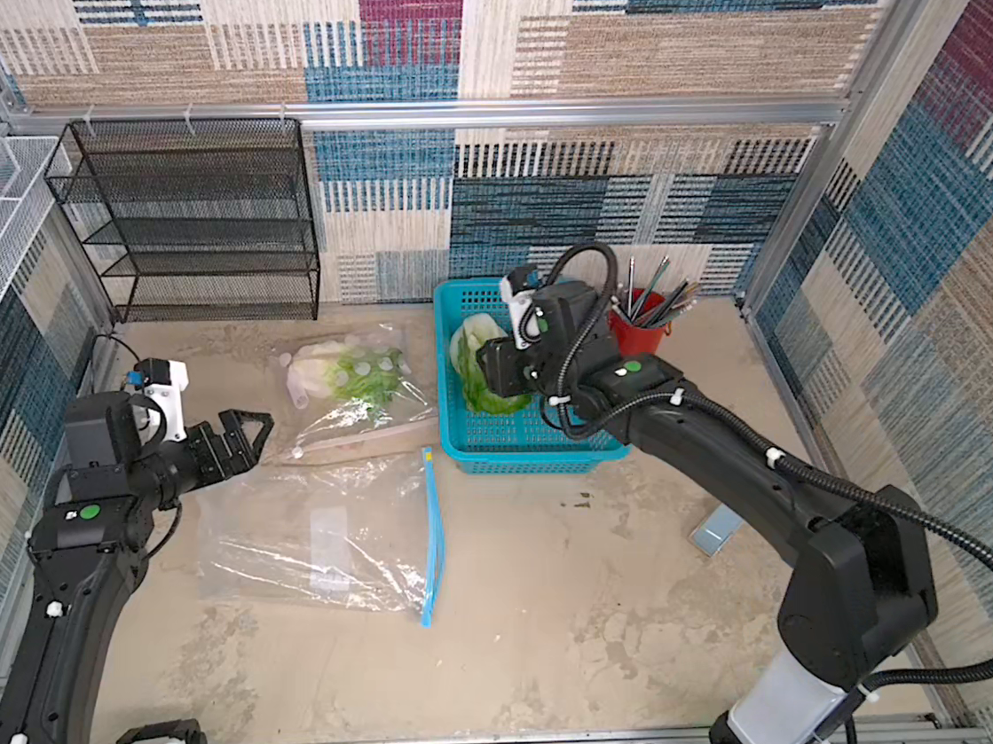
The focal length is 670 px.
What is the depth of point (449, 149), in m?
1.028
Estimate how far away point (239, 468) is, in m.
0.705
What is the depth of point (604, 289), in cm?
65.4
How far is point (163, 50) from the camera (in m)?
0.894
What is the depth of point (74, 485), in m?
0.596
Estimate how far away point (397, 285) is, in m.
1.240
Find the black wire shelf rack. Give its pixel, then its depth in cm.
(168, 214), 111.4 cm
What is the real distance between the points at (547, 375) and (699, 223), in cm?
61.0
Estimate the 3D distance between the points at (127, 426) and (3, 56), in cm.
61.3
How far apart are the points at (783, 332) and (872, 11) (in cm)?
50.3
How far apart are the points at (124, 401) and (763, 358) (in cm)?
107.9
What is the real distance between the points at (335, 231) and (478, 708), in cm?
75.6
